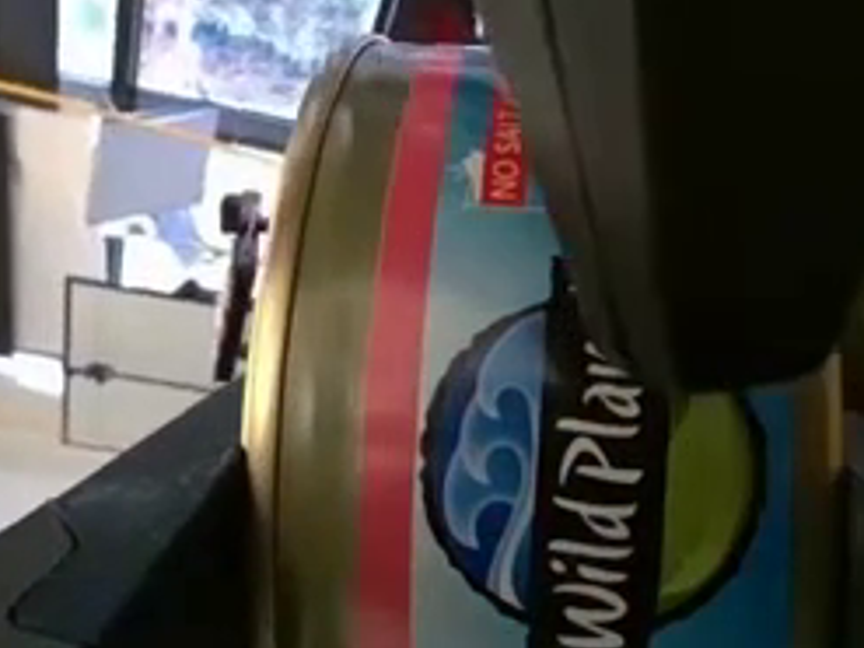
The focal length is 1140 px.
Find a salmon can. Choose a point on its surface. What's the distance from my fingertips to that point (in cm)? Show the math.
Where the fingertips would meet: pixel (524, 409), depth ≈ 11.0 cm
Salmon can: pixel (543, 530), depth ≈ 8.1 cm
Forward = object depth − fingertip depth = 8.1 − 11.0 = -2.9 cm
Right of the fingertips ≈ -0.1 cm
Down from the fingertips ≈ 0.4 cm
Straight-line distance = √(forward² + right² + down²) = √((-2.9)² + (-0.1)² + 0.4²) = 2.9 cm
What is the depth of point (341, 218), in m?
0.087
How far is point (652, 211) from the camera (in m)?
0.064
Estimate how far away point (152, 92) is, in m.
3.820
